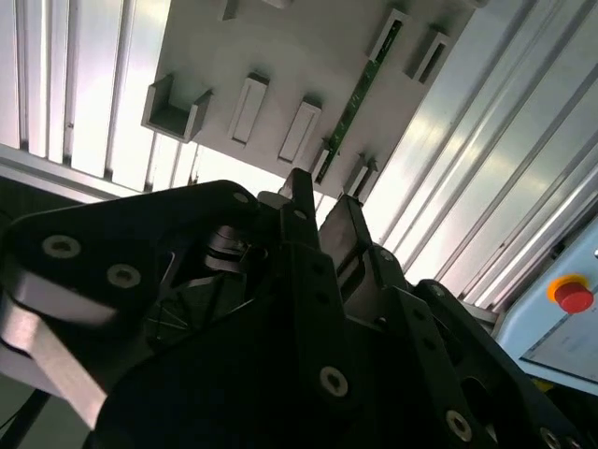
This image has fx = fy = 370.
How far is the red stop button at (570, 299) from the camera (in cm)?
34.5
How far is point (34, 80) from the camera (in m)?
0.313
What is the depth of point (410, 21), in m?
0.270
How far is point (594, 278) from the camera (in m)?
0.351
